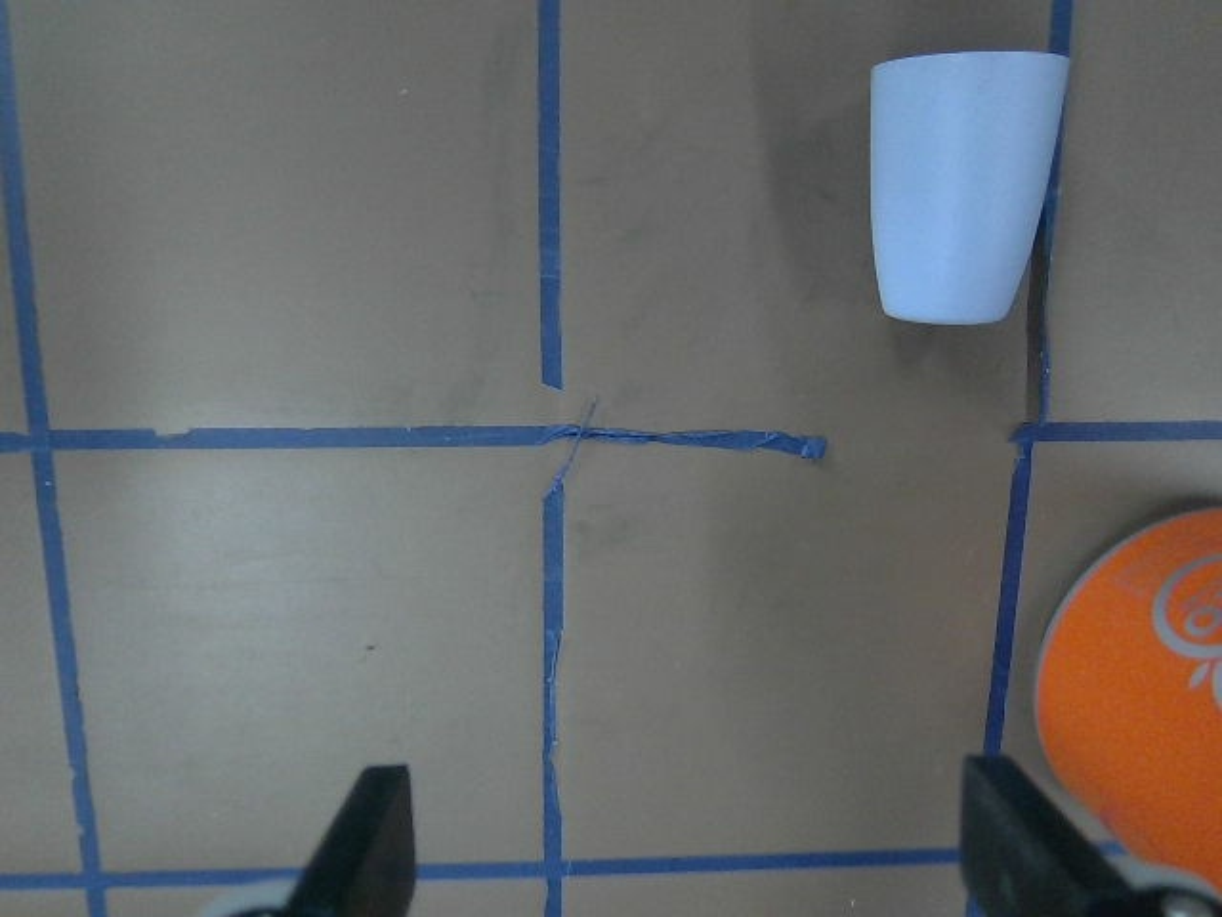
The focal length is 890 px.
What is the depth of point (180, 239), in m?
0.406
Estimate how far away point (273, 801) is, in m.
0.464
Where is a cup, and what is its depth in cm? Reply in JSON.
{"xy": [965, 125], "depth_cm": 34.7}
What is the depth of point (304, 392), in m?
0.422
